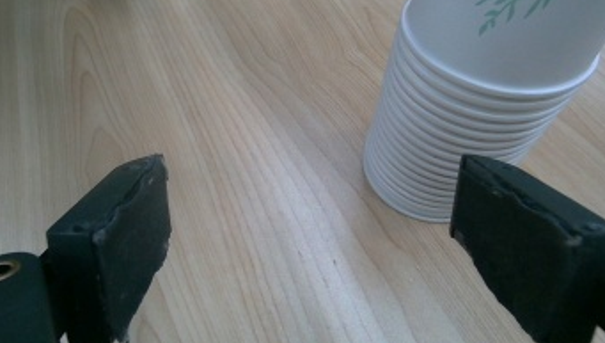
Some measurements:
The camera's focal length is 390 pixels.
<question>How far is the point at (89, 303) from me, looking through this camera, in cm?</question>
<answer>Somewhere near 6.3 cm.</answer>
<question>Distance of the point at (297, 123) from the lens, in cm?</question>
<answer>24.6 cm.</answer>
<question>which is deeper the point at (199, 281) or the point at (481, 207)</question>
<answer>I'd go with the point at (199, 281).</answer>
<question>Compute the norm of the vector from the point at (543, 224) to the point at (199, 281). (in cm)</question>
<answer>It comes to 15.6 cm.</answer>
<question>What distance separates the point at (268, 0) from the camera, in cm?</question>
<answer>Roughly 32.2 cm.</answer>
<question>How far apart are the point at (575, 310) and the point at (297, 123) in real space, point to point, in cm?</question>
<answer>Roughly 19.2 cm.</answer>
